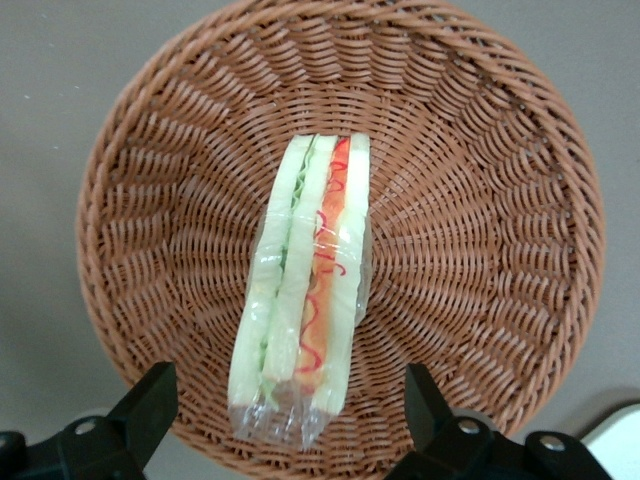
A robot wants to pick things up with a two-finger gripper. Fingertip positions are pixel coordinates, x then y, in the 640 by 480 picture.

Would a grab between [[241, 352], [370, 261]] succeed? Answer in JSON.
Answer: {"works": false, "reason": "finger_hits_object"}

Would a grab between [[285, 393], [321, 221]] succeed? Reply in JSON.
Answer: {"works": false, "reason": "finger_hits_object"}

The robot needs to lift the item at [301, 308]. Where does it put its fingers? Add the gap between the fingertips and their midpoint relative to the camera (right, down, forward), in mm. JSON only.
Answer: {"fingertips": [[208, 328], [392, 272]], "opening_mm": 88, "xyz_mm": [-11, 25, 176]}

